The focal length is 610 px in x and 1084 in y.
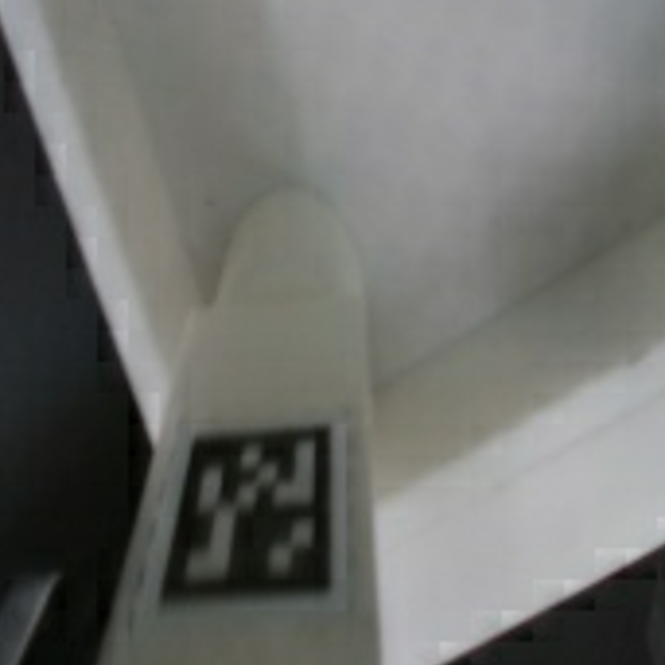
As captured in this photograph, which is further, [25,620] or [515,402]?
[515,402]

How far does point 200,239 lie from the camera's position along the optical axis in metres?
0.138

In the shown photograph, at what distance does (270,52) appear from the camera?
0.127m

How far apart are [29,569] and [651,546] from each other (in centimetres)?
14.9

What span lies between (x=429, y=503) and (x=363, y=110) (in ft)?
0.158

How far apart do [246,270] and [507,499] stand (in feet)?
0.192

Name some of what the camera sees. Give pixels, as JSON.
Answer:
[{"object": "rounded-top leg block", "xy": [270, 449]}]

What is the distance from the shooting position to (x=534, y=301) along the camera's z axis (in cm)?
13.9

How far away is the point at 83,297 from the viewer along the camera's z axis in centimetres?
14.3

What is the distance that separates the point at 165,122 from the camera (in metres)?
0.131

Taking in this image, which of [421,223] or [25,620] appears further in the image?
[421,223]

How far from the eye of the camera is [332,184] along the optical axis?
0.441 feet

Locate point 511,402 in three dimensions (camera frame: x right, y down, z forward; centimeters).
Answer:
(3.6, 0.8, 12.4)

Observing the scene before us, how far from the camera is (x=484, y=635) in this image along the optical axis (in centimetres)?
13.2

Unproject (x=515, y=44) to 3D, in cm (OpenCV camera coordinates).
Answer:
(3.8, -3.4, 12.6)

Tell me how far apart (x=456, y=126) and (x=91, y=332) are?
88 millimetres

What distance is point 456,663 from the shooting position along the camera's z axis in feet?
0.556

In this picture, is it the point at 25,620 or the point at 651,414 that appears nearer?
the point at 25,620
